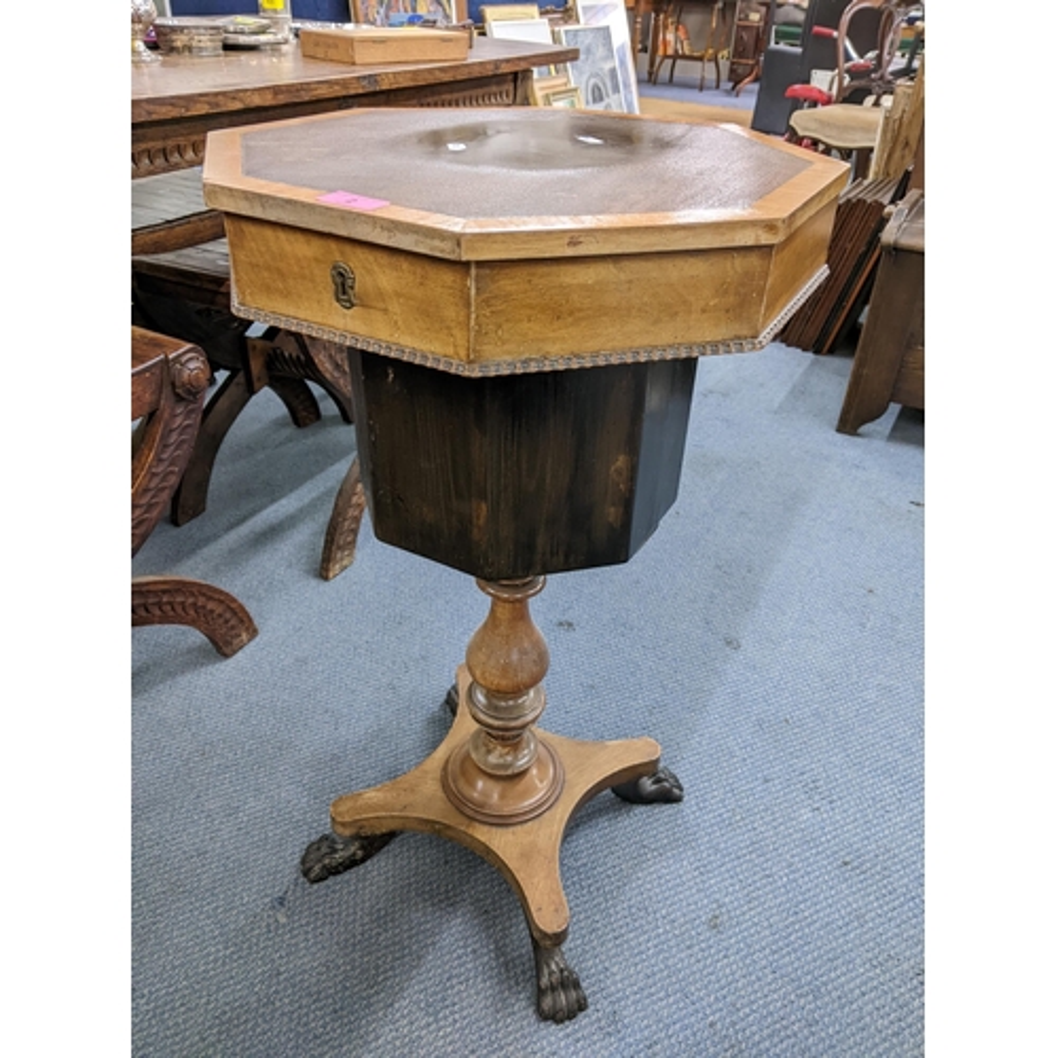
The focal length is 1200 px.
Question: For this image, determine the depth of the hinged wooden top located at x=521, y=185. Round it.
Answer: 0.87 meters.

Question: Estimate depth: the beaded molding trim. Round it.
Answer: 0.81 meters.

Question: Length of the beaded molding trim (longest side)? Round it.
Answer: 0.37 meters.

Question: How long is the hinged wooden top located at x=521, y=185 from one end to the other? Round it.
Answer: 0.46 meters.

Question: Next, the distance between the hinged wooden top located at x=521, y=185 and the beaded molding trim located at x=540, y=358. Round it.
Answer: 0.15 meters.

